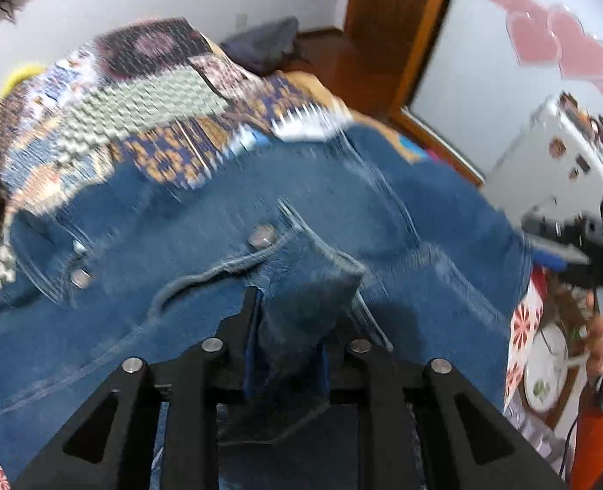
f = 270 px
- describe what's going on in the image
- A black gripper is holding a bunched-up part of a blue denim garment spread over a patchwork cover, with another black tool at the right edge.
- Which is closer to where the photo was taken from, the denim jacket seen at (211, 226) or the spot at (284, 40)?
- Closer: the denim jacket seen at (211, 226)
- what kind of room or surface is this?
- It looks like a bedroom, with the work happening on a bed.
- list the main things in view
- denim garment, patchwork cover, black gripper, pink heart decorations
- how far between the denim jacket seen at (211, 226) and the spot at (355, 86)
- Straight line: 1414 mm.
